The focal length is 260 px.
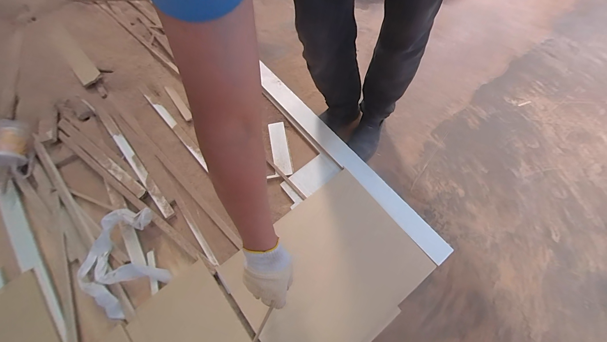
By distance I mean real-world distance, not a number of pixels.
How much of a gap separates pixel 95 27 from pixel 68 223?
0.70 metres

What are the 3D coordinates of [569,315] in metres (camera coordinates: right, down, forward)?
(0.769, 0.418, 0.739)

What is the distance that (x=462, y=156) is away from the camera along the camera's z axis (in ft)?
3.12

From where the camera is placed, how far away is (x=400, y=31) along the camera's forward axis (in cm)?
57.3

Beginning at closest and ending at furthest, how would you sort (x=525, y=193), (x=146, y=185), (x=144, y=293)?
(x=144, y=293) < (x=146, y=185) < (x=525, y=193)

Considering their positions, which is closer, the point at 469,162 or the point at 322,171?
the point at 322,171

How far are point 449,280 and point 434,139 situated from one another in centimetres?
49.3

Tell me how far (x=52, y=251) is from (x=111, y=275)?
231 millimetres

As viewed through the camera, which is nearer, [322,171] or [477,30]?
[322,171]

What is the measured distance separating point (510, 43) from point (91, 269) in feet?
5.81

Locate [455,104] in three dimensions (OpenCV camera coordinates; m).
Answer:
(0.597, -0.263, 1.005)

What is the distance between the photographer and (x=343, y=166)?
758mm

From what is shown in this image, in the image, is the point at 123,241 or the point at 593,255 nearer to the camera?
the point at 123,241

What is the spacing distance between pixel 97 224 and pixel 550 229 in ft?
4.65

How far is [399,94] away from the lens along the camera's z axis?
769mm

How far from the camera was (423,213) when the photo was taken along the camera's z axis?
2.866 ft

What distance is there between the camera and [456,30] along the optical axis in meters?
1.17

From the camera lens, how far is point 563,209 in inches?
34.13

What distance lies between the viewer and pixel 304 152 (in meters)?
0.84

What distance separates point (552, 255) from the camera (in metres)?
0.81

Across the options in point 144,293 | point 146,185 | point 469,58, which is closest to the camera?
point 144,293

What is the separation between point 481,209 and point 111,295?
1.12 meters

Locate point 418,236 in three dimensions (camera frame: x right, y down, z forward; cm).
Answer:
(31.1, 17.6, 68.9)
